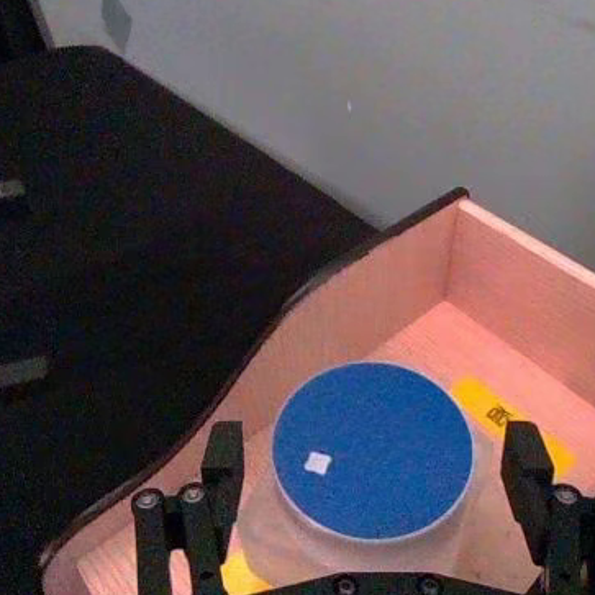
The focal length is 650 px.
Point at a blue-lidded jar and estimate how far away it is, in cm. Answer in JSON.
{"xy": [371, 454], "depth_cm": 16.3}
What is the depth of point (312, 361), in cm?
23.5
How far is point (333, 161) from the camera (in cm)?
47.3
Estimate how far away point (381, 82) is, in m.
0.393
